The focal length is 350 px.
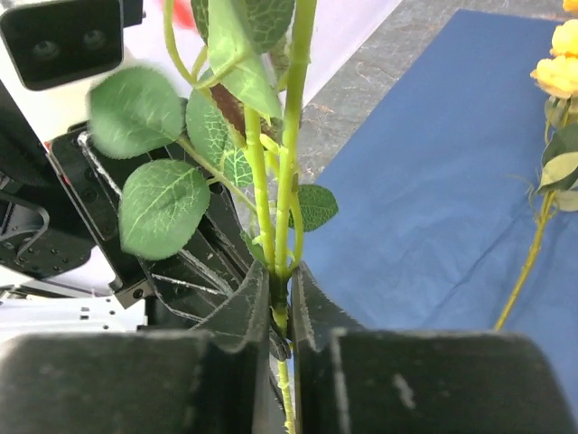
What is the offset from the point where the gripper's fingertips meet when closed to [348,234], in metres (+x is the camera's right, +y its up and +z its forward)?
(0.087, -0.003, 0.350)

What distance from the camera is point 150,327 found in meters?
0.428

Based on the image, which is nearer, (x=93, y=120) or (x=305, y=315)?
(x=305, y=315)

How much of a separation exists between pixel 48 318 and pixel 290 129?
42.6 centimetres

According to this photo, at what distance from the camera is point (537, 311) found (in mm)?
340

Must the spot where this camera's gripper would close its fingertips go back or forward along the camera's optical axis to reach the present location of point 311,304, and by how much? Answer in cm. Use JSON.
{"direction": "back", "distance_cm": 5.4}

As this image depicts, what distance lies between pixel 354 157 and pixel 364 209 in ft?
0.309

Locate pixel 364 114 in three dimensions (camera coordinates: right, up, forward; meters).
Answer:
(0.124, 0.167, 0.570)

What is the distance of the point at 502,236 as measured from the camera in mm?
384

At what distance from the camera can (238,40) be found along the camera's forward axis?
81mm

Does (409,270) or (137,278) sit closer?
(137,278)

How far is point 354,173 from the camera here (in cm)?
53.5

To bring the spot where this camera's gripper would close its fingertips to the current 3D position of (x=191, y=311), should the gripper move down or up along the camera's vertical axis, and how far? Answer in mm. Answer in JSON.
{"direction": "down", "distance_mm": 27}

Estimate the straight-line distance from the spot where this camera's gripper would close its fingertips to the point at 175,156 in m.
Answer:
0.067

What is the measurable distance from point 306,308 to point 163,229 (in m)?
0.065

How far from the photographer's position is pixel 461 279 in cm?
39.1

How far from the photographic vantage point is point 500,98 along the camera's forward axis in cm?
44.7

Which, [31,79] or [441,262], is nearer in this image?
[31,79]

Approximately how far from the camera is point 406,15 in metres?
0.606

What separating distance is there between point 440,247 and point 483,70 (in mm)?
259

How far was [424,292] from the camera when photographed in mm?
408

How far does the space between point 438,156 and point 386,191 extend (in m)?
0.081

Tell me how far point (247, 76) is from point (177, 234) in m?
0.068

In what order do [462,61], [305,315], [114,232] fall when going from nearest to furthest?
1. [305,315]
2. [114,232]
3. [462,61]

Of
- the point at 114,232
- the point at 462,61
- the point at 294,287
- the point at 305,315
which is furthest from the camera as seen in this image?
the point at 462,61

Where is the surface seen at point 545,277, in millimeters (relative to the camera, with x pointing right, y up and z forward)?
(256, -59, 347)

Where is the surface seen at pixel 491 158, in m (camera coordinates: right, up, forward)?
(0.247, 0.071, 0.423)
